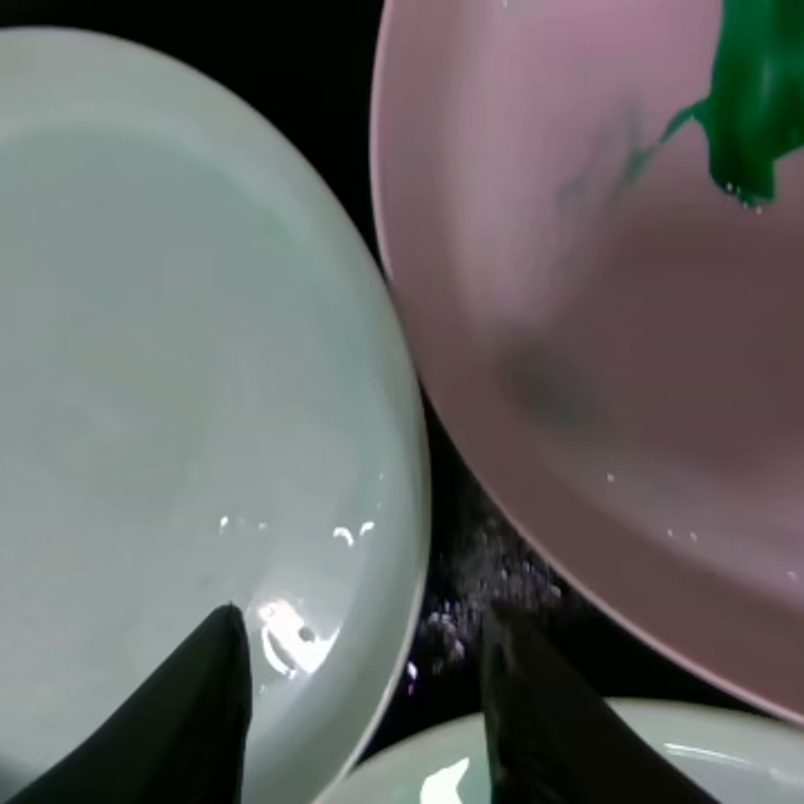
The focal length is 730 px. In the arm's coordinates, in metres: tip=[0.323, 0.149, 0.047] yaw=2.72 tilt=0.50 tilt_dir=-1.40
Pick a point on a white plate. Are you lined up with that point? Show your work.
White plate: pixel (179, 403)
Where the gripper would land: (407, 594)
Gap right in the image: about -0.054 m
Gap up in the image: about 0.033 m
Image right, in the arm's axes = (cos(yaw), sin(yaw)) = (cos(2.72), sin(2.72)) = (-0.912, 0.409)
Image up, in the arm's axes = (-sin(yaw), cos(yaw)) = (-0.409, -0.912)
Move = gap right * image right + gap up * image up = -0.054 * (-0.912, 0.409) + 0.033 * (-0.409, -0.912) = (0.036, -0.052) m
Target = tip + move = (0.323, 0.149) + (0.036, -0.052) = (0.359, 0.097) m
Length of the move = sqrt(0.036^2 + (-0.052)^2) = 0.063 m
Lined up (within 0.02 m)? 0.063 >= 0.02, so no
